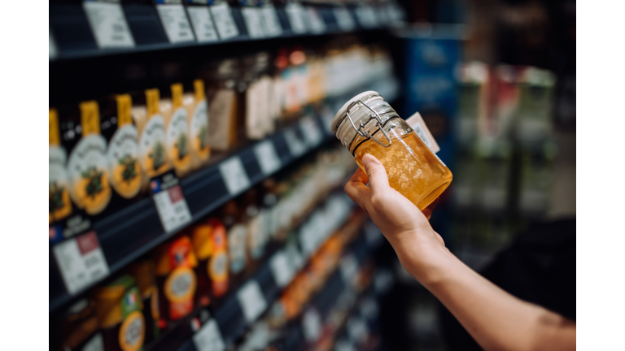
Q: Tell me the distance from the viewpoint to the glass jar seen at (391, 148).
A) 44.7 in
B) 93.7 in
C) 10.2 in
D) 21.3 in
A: D) 21.3 in
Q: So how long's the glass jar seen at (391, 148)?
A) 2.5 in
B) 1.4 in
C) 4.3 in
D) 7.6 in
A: C) 4.3 in
